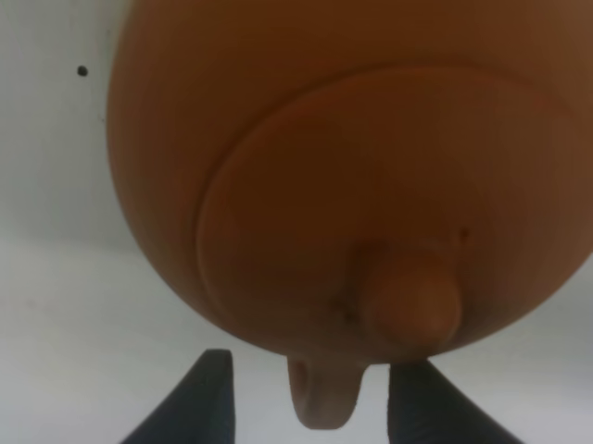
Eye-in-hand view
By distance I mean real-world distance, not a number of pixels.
The point at (571,347) lies at a distance from the point at (92,232) of about 18.2 cm.
The range from the camera to the point at (85,347) is 20.9 cm.
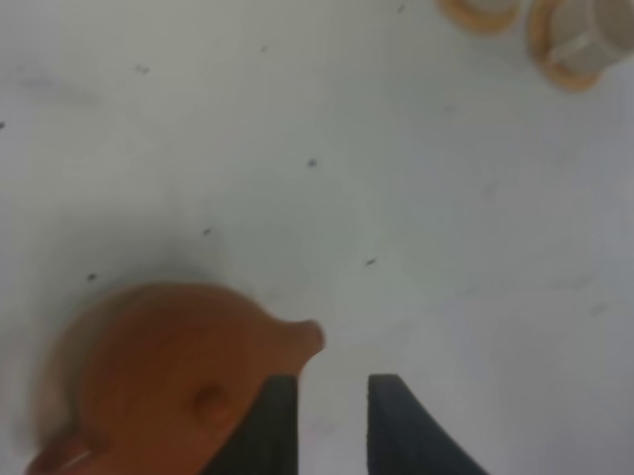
The point at (150,13) lies at a distance from the point at (264,179) of about 9.5 cm.
The range from the camera to the point at (622,55) is 36.6 cm.
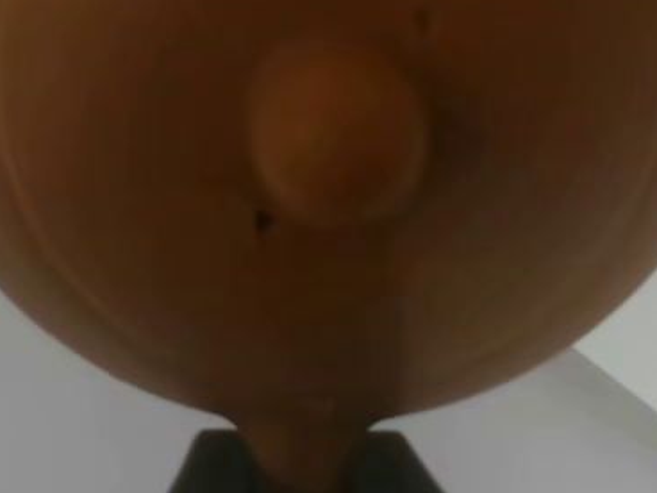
The point at (627,338) lies at a distance from the point at (113,420) of about 15.5 cm.
The range from the camera to the point at (627,338) is 32.8 cm.
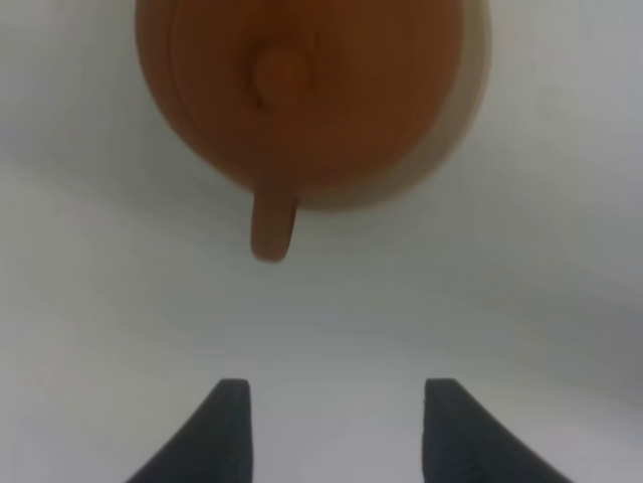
The point at (594,59) lies at a distance from the point at (435,283) of about 10.2 cm.
The range from the camera to the point at (435,283) is 25.5 cm.
